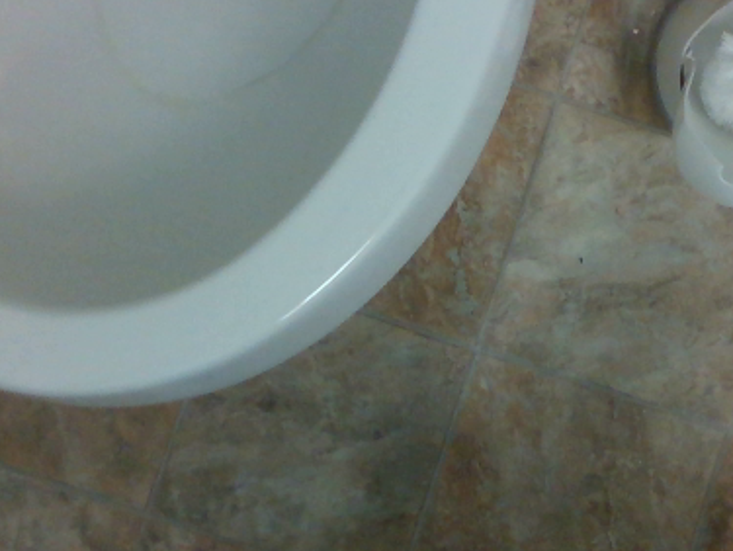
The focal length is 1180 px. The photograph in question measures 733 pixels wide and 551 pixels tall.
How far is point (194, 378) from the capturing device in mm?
529

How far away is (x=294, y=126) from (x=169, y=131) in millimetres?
82

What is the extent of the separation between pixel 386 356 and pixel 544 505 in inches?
6.43

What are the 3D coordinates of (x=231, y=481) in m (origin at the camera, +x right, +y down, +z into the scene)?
(-0.102, 0.157, 0.911)

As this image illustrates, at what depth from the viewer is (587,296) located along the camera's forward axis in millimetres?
890

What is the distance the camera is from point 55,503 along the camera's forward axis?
0.921 m

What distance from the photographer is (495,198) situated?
2.933 feet

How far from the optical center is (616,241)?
2.915 ft

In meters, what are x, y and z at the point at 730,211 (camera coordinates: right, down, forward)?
(0.272, -0.048, 0.881)

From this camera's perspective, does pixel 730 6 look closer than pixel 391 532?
Yes

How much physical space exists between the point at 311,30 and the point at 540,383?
0.344 m

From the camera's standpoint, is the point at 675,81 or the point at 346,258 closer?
the point at 346,258

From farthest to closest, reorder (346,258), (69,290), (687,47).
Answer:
(687,47), (69,290), (346,258)

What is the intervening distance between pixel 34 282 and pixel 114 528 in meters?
0.392

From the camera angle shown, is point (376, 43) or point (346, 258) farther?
point (376, 43)

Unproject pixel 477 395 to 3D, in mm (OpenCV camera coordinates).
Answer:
(84, 91, 897)

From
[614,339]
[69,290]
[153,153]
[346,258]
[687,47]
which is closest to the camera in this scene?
[346,258]

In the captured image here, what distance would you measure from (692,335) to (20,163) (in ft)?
1.654

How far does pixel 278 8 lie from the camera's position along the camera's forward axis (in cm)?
71.5

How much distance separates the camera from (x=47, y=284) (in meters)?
0.578

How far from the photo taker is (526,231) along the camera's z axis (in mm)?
892

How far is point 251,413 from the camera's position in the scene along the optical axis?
90.9 cm

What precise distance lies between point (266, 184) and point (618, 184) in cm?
36.2
